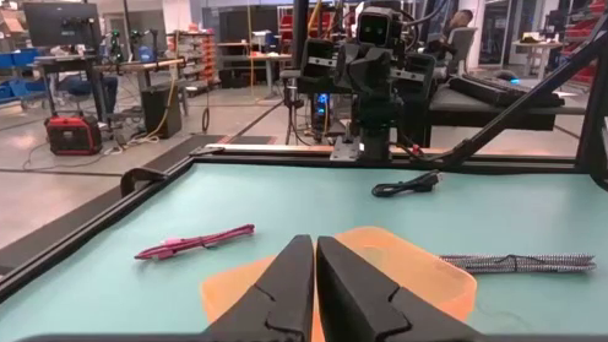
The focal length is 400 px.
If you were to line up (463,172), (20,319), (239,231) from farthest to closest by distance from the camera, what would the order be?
(463,172), (239,231), (20,319)

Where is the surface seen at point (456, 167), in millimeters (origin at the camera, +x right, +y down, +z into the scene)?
(335, -7, 897)

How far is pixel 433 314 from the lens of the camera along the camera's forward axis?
0.065 m

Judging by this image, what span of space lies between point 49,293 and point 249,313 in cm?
49.1

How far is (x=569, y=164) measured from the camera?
0.904 meters

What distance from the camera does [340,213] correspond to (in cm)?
66.7

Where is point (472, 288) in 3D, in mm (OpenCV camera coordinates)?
(132, 92, 316)

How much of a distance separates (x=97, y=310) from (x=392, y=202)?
0.494m

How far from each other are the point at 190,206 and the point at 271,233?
0.599 ft

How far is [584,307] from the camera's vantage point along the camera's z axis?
43.1 cm

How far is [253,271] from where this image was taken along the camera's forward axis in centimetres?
35.8

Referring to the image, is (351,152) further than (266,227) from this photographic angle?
Yes

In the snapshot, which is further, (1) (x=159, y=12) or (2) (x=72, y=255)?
(1) (x=159, y=12)

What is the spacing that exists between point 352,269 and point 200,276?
0.436 m

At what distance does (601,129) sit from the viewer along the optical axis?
0.809 metres

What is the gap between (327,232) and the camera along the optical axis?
0.600 metres

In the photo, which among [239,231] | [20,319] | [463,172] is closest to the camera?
[20,319]

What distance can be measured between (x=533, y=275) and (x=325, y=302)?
19.51 inches

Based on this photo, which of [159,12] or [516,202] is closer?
[516,202]

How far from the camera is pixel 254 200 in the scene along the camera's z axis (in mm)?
719

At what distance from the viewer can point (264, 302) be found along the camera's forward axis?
0.067m

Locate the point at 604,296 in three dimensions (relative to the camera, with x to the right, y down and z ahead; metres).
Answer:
(0.331, 0.138, 0.451)

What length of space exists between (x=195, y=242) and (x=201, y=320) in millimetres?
161
